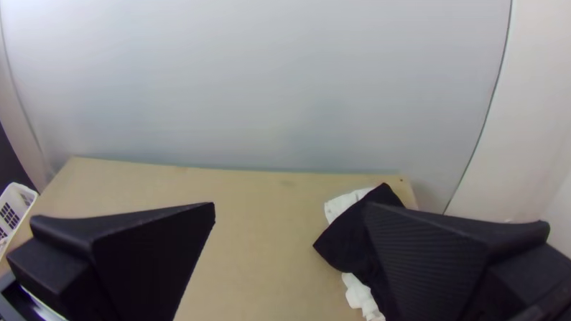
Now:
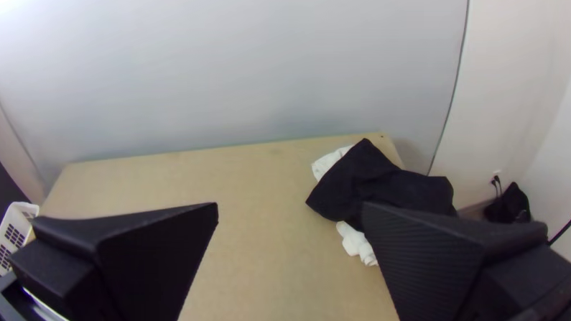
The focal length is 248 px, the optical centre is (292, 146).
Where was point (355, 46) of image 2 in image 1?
[385, 80]
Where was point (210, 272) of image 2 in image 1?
[201, 303]
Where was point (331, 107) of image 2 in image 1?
[352, 142]
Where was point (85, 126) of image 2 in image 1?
[95, 123]
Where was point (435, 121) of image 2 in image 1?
[456, 166]
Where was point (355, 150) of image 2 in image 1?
[372, 194]
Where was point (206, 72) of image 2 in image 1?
[225, 89]
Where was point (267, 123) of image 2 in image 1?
[283, 151]
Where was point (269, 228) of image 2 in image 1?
[271, 267]
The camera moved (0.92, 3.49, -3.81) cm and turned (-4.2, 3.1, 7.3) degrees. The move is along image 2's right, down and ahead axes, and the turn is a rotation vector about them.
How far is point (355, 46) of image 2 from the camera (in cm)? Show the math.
Match in image 1: (385, 80)
Lens distortion: too large to triangulate
Estimated depth ≈ 57.9 cm
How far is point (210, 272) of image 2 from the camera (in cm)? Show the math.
Match in image 1: (201, 303)
Lens distortion: too large to triangulate
Estimated depth ≈ 40.1 cm
